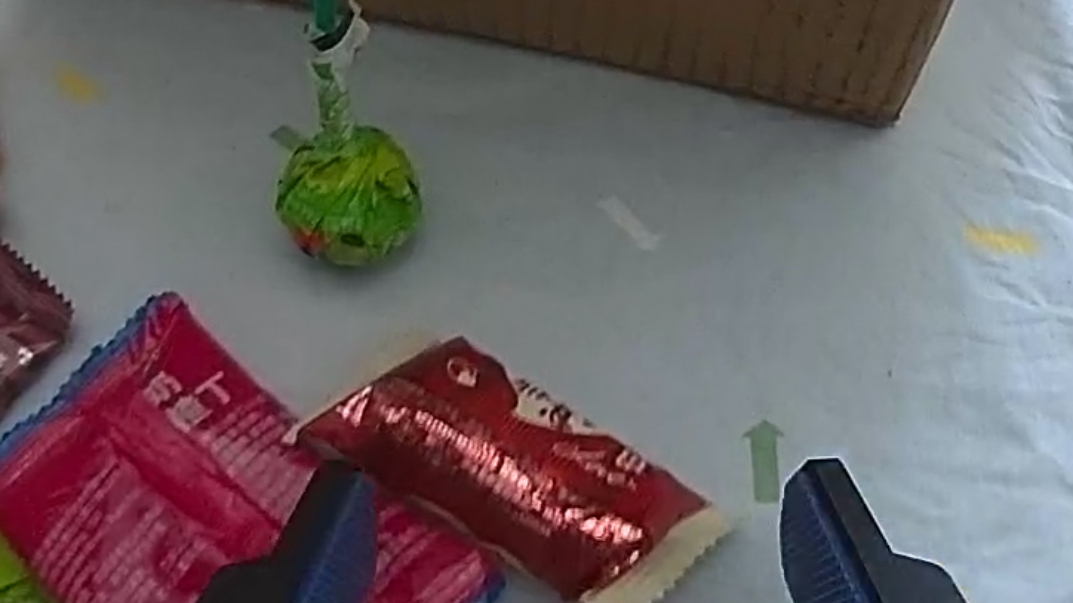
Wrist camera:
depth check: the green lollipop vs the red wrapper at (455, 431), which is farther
The green lollipop.
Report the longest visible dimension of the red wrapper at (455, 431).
2.1 inches.
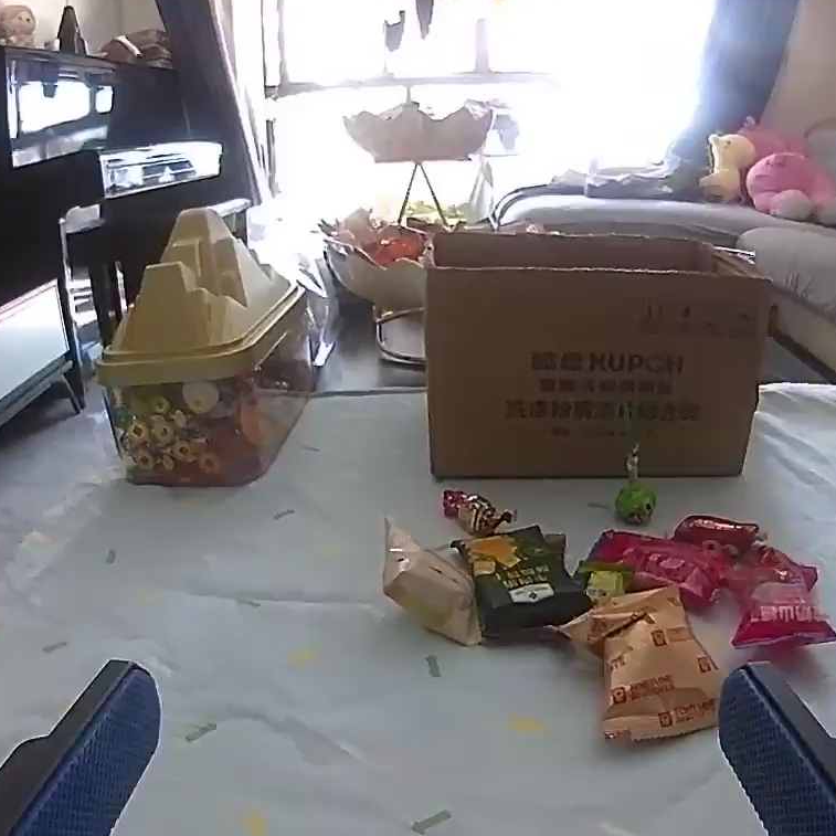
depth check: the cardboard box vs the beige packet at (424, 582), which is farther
The cardboard box.
